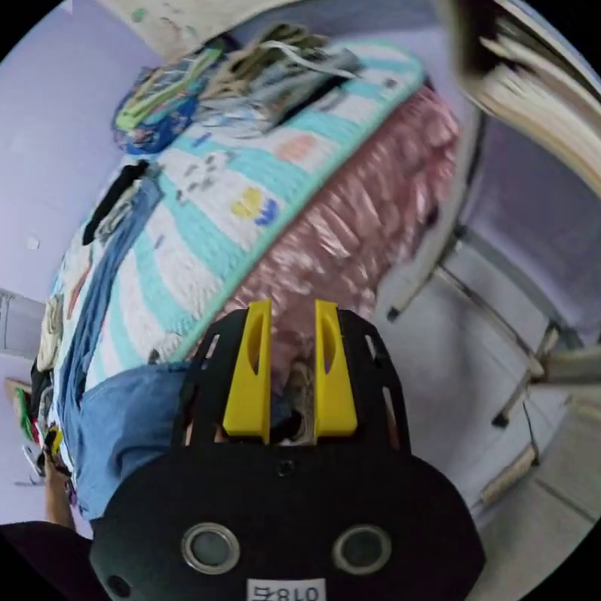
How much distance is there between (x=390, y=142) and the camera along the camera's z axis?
0.323 meters

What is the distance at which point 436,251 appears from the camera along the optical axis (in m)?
0.448

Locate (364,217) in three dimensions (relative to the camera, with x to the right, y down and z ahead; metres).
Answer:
(0.124, -0.159, 0.384)

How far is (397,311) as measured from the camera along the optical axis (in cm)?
66.3

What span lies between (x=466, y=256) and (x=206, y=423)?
921mm

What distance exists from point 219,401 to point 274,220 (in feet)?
0.938

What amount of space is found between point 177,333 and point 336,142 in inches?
16.25

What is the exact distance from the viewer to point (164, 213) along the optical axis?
431 millimetres

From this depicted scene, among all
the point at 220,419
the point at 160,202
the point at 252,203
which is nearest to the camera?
the point at 220,419

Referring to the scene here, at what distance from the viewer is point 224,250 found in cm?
31.1

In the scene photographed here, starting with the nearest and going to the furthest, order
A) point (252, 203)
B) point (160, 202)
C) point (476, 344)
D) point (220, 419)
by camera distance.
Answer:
point (220, 419)
point (252, 203)
point (160, 202)
point (476, 344)

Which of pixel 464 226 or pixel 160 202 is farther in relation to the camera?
pixel 464 226

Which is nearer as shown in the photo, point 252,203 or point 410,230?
point 252,203

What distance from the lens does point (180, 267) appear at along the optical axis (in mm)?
325

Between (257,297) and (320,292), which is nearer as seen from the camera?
(257,297)

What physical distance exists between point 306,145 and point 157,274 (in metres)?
0.350

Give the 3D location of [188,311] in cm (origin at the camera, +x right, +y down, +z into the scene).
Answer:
(-18.3, 1.7, 31.8)

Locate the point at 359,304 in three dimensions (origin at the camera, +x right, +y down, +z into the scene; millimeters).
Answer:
(191, 12, 676)

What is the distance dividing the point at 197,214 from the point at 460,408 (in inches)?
35.57

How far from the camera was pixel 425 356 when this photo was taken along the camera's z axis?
626 millimetres

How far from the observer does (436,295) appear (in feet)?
2.177

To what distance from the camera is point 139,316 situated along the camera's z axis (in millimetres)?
340

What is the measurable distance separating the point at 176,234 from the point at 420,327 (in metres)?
0.742
